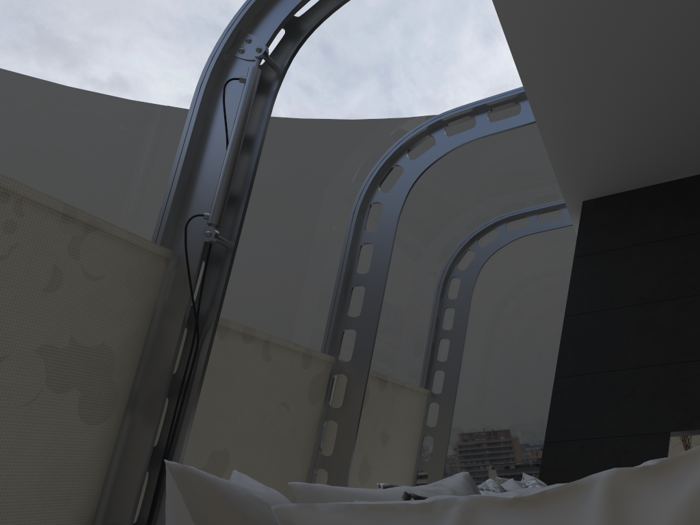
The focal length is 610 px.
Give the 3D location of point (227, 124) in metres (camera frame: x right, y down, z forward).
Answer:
(-0.55, -0.62, 2.71)

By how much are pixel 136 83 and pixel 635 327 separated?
11.7 feet

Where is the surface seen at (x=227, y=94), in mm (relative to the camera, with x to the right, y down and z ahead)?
(-559, -765, 2764)

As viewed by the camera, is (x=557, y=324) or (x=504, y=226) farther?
(x=504, y=226)

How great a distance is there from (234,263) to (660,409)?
2967 mm

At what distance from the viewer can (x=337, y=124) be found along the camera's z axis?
3.67 meters

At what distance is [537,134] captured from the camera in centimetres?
438

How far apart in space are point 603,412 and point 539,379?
1.04 m

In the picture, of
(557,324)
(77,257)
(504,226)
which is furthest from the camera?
(504,226)

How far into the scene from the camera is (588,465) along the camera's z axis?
13.5ft

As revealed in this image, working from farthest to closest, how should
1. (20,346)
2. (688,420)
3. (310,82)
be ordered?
1. (688,420)
2. (310,82)
3. (20,346)

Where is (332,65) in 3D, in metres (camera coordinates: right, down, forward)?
(-0.10, -1.09, 3.35)

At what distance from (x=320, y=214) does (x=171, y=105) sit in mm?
1350

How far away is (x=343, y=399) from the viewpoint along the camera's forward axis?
151 inches

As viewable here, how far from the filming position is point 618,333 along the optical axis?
14.0 feet

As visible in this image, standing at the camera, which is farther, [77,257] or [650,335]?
[650,335]

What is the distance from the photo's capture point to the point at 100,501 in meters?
2.39

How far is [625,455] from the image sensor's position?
4031mm

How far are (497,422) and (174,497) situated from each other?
4778mm

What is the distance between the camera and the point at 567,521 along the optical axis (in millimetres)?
624

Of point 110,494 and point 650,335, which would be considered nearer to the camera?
point 110,494

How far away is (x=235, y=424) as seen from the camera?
10.1 ft

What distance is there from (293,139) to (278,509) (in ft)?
9.39
